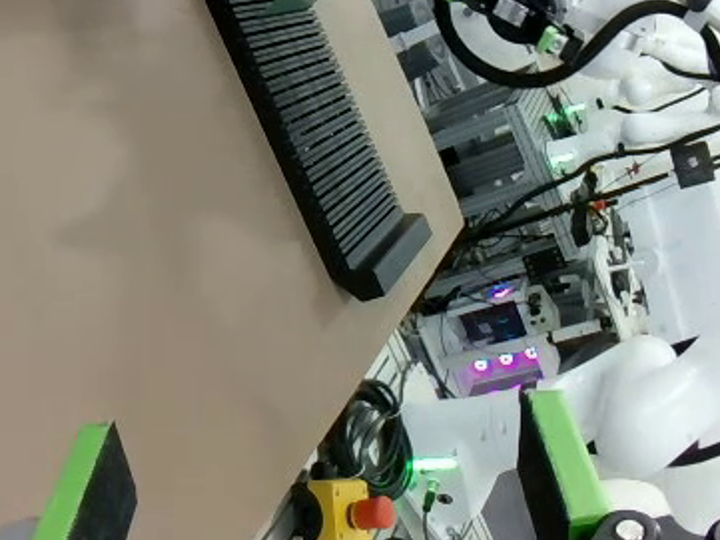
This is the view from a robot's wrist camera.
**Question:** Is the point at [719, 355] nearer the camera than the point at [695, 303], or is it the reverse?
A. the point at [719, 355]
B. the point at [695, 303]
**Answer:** A

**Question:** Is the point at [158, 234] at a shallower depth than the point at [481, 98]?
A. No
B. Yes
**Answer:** B

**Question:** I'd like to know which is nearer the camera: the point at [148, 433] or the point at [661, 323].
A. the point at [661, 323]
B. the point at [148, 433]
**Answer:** B

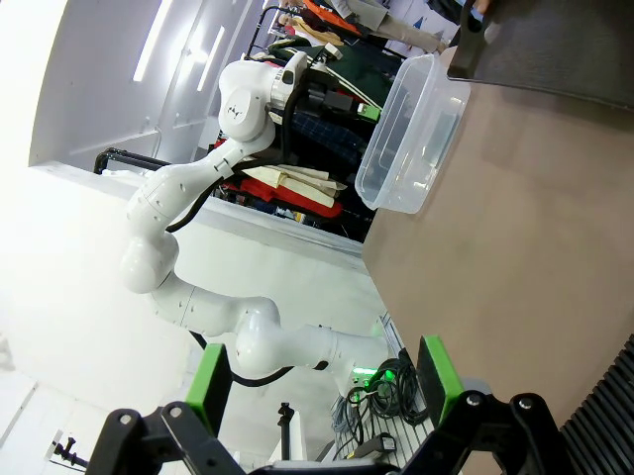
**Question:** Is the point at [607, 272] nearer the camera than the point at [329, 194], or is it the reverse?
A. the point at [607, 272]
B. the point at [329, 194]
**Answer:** A

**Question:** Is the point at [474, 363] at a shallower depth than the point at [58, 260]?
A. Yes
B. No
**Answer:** A

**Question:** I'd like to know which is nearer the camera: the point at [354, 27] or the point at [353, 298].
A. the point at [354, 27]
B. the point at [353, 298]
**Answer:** B

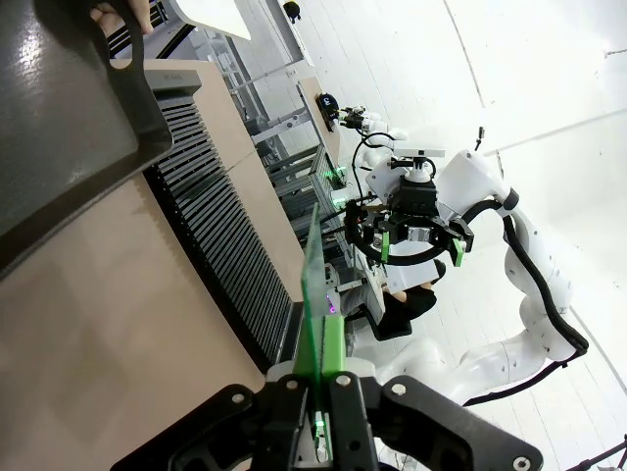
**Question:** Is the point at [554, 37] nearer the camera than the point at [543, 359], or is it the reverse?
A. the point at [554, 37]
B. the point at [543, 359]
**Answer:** B

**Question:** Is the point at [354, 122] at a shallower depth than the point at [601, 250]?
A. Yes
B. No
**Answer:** A

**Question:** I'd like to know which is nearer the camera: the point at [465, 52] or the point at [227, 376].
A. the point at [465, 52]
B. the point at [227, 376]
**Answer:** B

